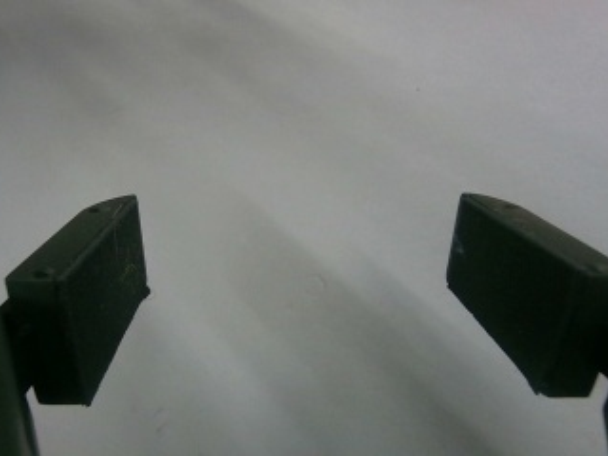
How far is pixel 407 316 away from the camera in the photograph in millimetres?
128

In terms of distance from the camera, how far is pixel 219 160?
163 millimetres

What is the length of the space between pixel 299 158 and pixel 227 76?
0.194ft

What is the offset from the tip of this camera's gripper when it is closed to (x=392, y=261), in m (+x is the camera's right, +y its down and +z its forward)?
(0.030, 0.004, 0.024)

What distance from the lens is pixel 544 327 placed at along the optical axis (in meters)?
0.071

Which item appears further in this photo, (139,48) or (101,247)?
(139,48)

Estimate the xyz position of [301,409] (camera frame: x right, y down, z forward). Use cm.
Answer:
(-0.1, 5.2, 11.8)

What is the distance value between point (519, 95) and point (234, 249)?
0.121m

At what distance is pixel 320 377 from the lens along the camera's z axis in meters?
0.122

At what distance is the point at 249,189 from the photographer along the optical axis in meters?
0.155

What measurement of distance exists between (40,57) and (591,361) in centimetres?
25.7

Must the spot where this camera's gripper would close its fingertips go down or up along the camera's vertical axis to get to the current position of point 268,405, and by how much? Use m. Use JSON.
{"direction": "down", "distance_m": 0.045}

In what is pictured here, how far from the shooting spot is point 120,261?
86mm

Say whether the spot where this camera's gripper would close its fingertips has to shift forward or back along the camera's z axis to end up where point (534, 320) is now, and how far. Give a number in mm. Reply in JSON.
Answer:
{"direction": "back", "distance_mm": 40}

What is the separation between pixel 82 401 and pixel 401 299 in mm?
92

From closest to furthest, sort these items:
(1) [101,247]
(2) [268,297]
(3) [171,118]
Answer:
1. (1) [101,247]
2. (2) [268,297]
3. (3) [171,118]

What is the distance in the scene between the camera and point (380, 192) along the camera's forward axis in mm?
149

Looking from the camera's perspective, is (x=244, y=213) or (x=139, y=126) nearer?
(x=244, y=213)

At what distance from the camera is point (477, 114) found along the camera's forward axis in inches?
6.30

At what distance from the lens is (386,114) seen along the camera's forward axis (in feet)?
0.541

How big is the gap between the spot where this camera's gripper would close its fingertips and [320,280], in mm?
26

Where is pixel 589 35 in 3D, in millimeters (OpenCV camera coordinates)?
(112, -76, 172)

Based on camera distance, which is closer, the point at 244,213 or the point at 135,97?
the point at 244,213

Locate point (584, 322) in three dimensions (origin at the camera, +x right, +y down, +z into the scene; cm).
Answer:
(4.2, 1.4, 6.7)

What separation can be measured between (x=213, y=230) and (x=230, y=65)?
8.6cm

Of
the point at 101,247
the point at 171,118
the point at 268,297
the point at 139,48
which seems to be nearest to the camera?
the point at 101,247

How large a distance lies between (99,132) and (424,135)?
0.453 ft
